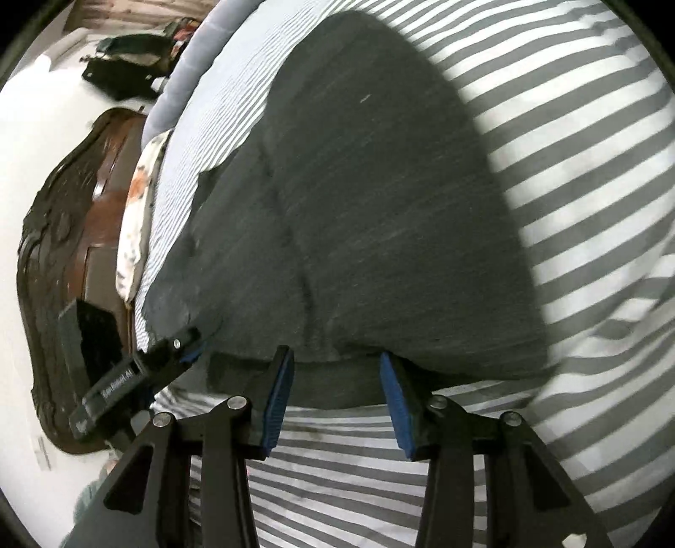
1. Find the distance between pixel (517, 166) and the camera. Report lengths in millimetres. No need to be exact.
69
2. Pixel (220, 343) is how far from the camera, in millimetres? No need to be exact.
210
3. 110 millimetres: is pixel (273, 227) farther than that from the camera?
yes
